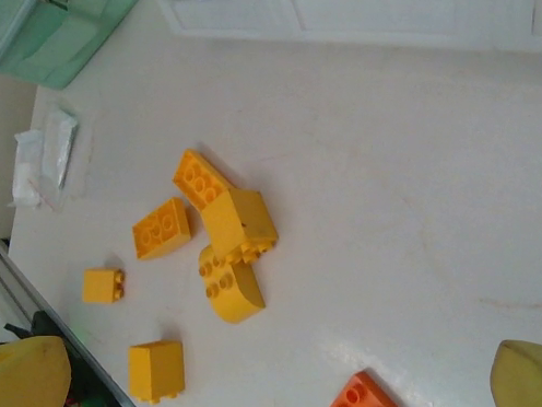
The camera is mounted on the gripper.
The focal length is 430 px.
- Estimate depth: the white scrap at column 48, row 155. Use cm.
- 54.2 centimeters
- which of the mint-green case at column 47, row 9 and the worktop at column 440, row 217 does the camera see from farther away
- the mint-green case
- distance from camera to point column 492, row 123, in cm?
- 20.7 centimeters
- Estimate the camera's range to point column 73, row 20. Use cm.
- 42.0 centimeters
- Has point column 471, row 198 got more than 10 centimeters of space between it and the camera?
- yes
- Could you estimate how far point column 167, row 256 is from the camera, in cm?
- 37.4 centimeters
